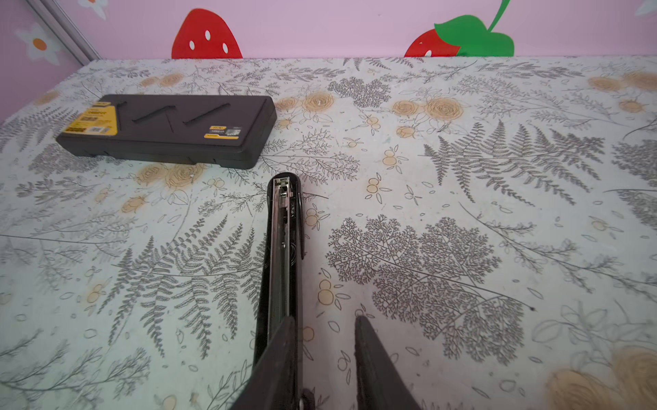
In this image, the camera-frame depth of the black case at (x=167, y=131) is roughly 25.0 centimetres.
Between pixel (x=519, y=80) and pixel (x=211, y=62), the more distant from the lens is pixel (x=211, y=62).
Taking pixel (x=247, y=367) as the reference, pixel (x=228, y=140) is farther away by 8.5 centimetres.
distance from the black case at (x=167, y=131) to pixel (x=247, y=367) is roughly 23.4 centimetres
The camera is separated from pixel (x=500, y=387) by 12.4 centimetres.
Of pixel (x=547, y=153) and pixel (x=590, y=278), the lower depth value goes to pixel (x=590, y=278).
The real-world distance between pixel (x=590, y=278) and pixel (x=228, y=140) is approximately 29.7 centimetres.
